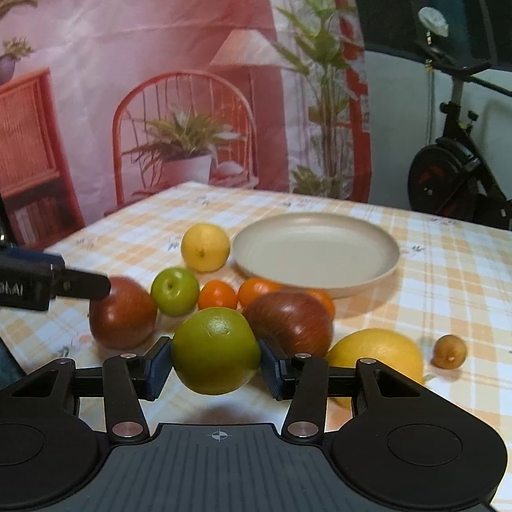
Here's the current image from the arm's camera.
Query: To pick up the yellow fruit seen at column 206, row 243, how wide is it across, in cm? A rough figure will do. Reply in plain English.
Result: From the image, the width of the yellow fruit seen at column 206, row 243 is estimated at 5cm.
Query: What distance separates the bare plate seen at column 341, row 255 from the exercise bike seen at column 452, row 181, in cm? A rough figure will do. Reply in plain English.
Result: distance from the bare plate seen at column 341, row 255 to the exercise bike seen at column 452, row 181 is roughly 114cm
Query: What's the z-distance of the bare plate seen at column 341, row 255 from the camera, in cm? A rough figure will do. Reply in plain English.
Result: The distance between the lens and the bare plate seen at column 341, row 255 is 33cm.
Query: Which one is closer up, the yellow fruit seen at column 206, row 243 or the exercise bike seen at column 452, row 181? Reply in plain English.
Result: Of the yellow fruit seen at column 206, row 243 and the exercise bike seen at column 452, row 181, the shallower in depth is the yellow fruit.
